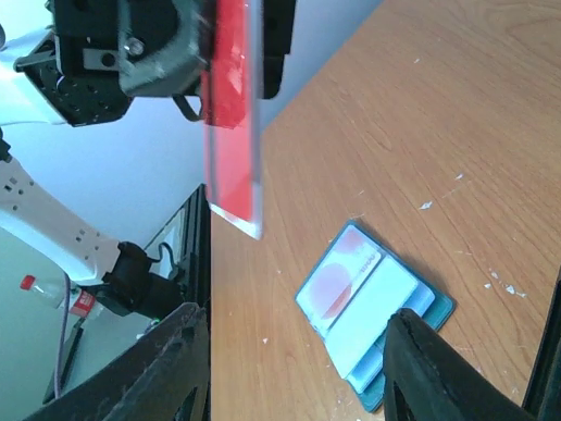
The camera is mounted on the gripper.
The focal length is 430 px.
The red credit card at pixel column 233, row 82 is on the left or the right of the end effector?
left
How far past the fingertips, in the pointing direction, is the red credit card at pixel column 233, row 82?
2.8cm
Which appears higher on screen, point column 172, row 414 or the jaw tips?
the jaw tips
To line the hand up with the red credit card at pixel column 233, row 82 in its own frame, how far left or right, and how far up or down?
1.6cm to the left; 4.7cm up
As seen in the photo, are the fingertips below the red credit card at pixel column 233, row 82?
yes
